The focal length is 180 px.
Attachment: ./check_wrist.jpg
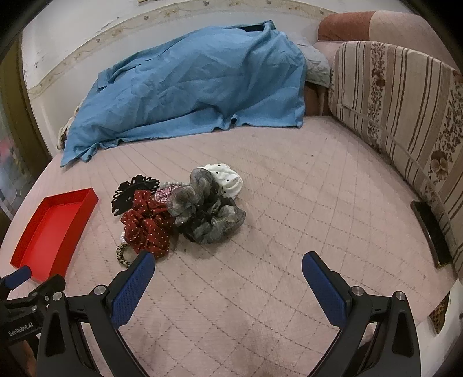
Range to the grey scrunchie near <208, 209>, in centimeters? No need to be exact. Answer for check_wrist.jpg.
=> 24 centimetres
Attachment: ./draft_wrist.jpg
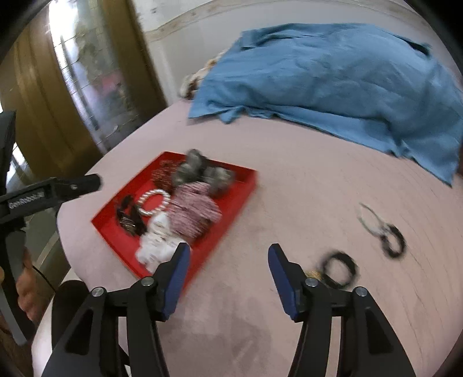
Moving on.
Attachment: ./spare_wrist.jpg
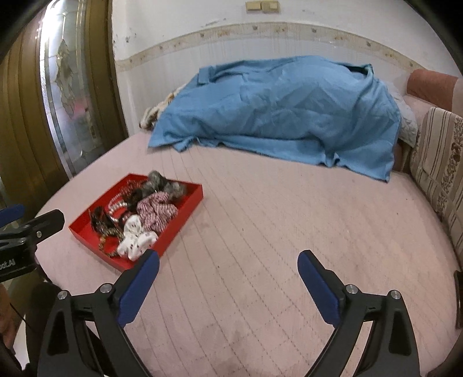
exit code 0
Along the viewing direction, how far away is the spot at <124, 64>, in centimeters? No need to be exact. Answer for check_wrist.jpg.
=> 57 centimetres
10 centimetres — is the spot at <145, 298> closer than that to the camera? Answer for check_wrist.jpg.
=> no
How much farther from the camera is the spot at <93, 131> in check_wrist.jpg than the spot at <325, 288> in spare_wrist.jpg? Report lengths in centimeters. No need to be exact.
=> 43 centimetres
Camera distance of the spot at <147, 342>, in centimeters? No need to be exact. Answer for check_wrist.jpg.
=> 14 centimetres
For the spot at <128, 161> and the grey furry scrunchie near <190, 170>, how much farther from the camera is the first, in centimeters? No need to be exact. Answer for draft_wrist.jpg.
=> 20 centimetres
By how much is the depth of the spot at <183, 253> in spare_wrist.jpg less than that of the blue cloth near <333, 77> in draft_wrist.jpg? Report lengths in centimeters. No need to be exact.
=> 5 centimetres
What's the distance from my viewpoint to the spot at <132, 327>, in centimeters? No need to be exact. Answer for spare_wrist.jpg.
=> 17 centimetres
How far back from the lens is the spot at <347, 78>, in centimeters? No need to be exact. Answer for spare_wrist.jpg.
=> 43 centimetres
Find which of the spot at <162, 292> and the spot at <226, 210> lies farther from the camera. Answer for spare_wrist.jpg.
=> the spot at <226, 210>
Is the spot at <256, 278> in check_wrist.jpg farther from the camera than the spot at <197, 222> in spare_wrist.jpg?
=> no
